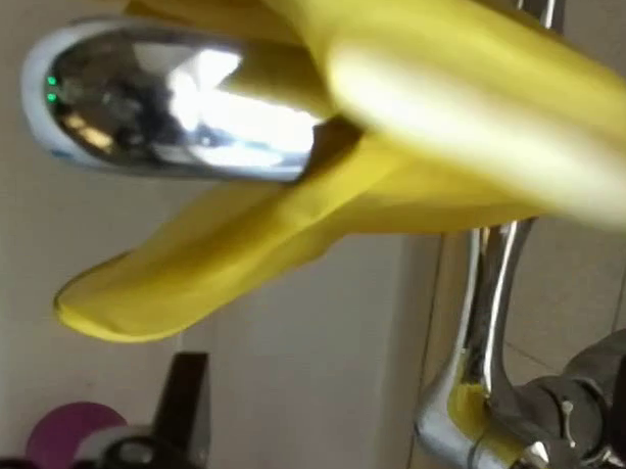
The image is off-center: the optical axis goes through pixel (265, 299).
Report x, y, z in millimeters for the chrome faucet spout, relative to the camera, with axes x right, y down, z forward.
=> (-16, -35, 136)
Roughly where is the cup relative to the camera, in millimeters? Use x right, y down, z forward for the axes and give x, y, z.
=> (-138, 92, 511)
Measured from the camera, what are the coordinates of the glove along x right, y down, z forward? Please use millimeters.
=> (37, -31, 132)
